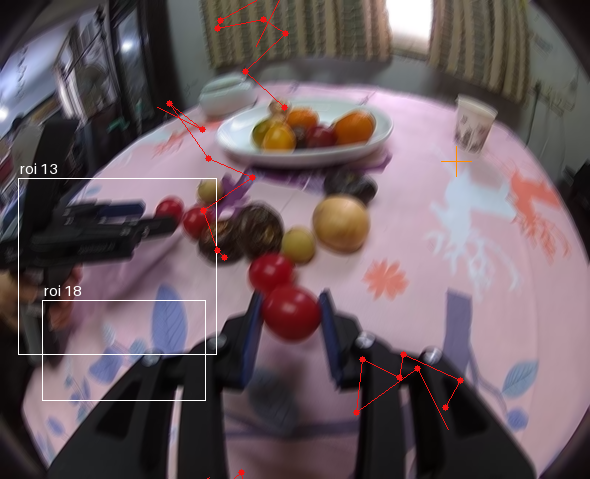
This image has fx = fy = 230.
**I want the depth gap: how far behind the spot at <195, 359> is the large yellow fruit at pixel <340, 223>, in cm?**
Approx. 9.6 centimetres

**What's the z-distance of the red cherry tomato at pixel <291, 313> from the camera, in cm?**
Approx. 10.2 centimetres

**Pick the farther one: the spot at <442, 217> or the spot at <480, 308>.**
The spot at <442, 217>

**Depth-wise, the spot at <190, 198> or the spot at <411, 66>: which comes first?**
The spot at <190, 198>

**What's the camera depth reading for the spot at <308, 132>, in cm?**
Approx. 23.8 centimetres

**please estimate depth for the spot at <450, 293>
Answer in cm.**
Approx. 13.5 centimetres

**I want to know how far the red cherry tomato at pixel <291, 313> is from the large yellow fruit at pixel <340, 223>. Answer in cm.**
Approx. 8.1 centimetres

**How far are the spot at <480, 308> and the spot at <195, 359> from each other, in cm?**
Approx. 18.2 centimetres

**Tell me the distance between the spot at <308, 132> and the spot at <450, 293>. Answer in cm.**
Approx. 21.6 centimetres

